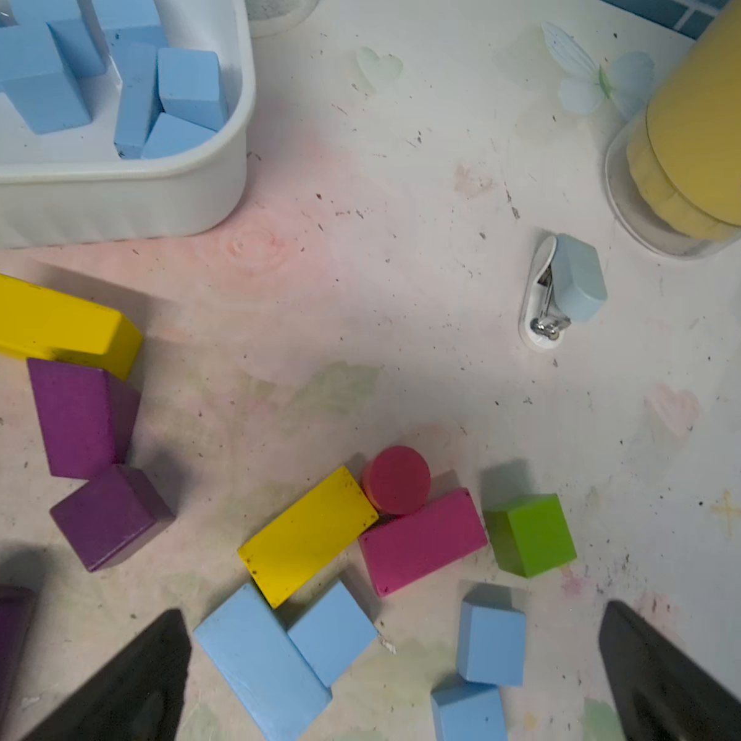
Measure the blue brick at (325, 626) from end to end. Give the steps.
Physical span ≈ 3.0 cm
Opposite edges: (308, 608), (356, 658)
Span in pixels = √((356 - 308)² + (658 - 608)²) = 69 px
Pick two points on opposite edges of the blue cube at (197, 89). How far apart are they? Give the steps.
Physical span ≈ 3.2 cm
Opposite edges: (159, 89), (222, 89)
Span in pixels = 222 - 159 = 63 px
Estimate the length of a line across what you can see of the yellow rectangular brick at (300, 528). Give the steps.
Physical span ≈ 3.0 cm
Opposite edges: (285, 510), (329, 562)
Span in pixels = √((329 - 285)² + (562 - 510)²) = 68 px
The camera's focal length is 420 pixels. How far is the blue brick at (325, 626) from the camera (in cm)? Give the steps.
Depth = focal length · physical span / span in pixels = 420 · 3.0 / 69 = 18.3 cm
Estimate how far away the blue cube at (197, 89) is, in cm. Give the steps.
Depth = focal length · physical span / span in pixels = 420 · 3.2 / 63 = 21.3 cm
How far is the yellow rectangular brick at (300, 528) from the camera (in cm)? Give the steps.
Depth = focal length · physical span / span in pixels = 420 · 3.0 / 68 = 18.5 cm
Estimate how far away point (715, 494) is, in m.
0.27
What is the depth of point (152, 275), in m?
0.23
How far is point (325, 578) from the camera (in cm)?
20.6
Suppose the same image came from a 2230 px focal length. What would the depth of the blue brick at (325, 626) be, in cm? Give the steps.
Depth = focal length · physical span / span in pixels = 2230 · 3.0 / 69 = 97.0 cm
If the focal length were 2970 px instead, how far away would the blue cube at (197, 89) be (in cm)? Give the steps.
Depth = focal length · physical span / span in pixels = 2970 · 3.2 / 63 = 150.9 cm
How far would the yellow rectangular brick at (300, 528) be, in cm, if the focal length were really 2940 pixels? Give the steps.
Depth = focal length · physical span / span in pixels = 2940 · 3.0 / 68 = 129.7 cm
